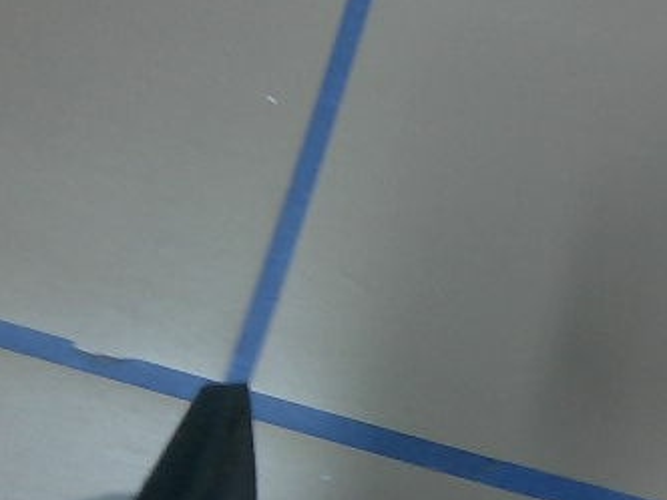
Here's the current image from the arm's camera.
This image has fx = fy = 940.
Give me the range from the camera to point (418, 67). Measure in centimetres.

37.1

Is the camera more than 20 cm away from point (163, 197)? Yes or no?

Yes.

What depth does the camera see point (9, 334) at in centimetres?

38.1

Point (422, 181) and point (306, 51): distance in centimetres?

7.1

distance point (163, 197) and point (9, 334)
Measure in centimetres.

7.7

